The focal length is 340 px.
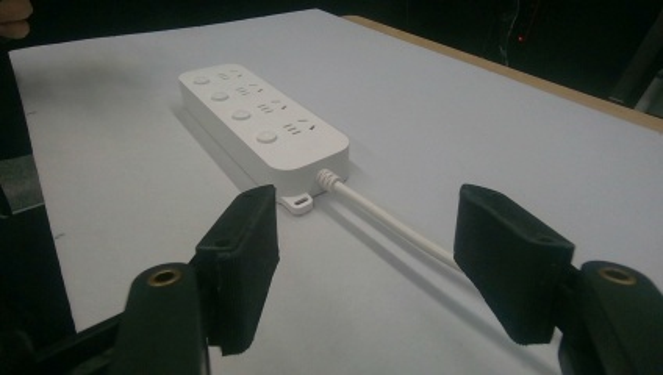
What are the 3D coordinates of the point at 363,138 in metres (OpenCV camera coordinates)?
(0.031, -0.046, 0.322)

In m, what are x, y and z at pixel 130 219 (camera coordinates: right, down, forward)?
(-0.134, 0.022, 0.226)

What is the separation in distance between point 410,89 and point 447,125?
0.088 metres

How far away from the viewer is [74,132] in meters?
0.306

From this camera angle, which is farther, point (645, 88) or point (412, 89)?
point (645, 88)

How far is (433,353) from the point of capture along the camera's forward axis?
0.166 metres

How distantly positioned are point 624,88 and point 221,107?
1675 millimetres

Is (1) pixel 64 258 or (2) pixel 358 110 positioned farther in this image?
(2) pixel 358 110

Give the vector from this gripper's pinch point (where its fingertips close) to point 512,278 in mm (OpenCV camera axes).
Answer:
(31, 13, -39)

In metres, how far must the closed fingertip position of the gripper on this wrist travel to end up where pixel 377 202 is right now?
0.142

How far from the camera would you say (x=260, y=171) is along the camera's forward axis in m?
0.243

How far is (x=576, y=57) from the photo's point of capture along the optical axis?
5.242 ft

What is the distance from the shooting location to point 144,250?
0.207m

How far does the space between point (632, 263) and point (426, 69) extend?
0.335 meters

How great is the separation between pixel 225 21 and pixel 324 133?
0.529m

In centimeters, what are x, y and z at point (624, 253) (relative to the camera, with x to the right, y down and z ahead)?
(19.6, 4.5, 22.6)

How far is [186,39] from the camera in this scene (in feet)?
1.708

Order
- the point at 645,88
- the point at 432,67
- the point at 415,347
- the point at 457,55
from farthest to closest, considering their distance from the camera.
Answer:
the point at 645,88 → the point at 457,55 → the point at 432,67 → the point at 415,347

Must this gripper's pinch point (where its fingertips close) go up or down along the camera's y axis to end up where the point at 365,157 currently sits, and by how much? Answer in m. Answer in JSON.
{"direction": "up", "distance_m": 0.033}

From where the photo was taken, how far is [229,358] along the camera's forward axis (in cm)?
16.0

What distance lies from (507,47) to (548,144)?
71.70 inches

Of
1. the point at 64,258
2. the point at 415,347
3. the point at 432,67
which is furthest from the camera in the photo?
the point at 432,67

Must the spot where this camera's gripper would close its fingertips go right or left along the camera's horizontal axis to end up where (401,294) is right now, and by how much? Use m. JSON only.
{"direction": "right", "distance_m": 0.031}

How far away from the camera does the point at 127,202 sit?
0.239m

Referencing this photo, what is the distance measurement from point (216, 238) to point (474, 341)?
15.6 cm

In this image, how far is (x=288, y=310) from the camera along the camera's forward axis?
7.13 inches
